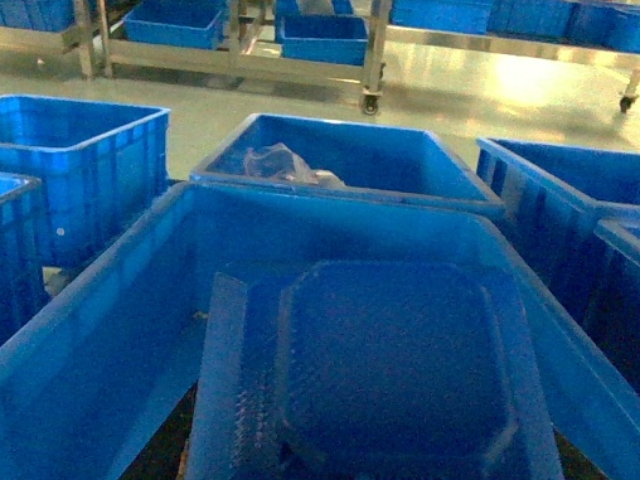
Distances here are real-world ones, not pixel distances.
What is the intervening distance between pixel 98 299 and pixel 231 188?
0.789 feet

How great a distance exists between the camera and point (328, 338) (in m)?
0.07

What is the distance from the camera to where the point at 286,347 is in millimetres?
66

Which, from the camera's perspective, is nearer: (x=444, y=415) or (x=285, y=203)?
(x=444, y=415)

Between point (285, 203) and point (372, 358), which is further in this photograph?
point (285, 203)

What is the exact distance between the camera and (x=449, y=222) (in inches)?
21.23

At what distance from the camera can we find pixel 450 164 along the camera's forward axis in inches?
30.36

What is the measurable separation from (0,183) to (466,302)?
0.55 meters

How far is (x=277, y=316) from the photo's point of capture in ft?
0.23

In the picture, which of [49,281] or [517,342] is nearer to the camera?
[517,342]

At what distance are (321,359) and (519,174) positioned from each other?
0.78m

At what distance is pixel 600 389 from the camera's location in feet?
0.89

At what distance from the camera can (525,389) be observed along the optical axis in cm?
6.6

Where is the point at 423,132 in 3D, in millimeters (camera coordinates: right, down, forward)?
(195, -202, 975)

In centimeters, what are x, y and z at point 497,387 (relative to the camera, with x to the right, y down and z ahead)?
(2.3, 1.9, 6.6)

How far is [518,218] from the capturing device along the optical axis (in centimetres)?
77.9

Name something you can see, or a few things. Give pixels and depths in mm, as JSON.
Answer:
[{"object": "blue bin", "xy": [68, 382], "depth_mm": 282}]
